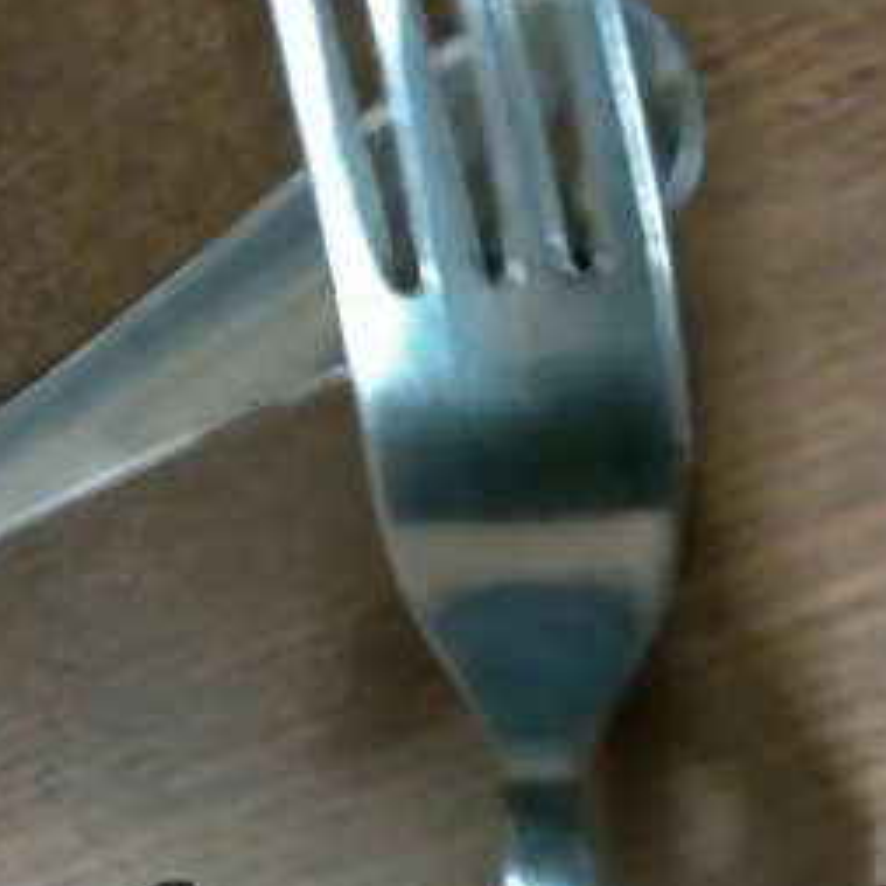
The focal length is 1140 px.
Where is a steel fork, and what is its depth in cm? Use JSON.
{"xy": [513, 327], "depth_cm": 8.2}
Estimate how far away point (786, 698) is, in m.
0.10
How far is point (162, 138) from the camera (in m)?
0.09
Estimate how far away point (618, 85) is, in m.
0.08
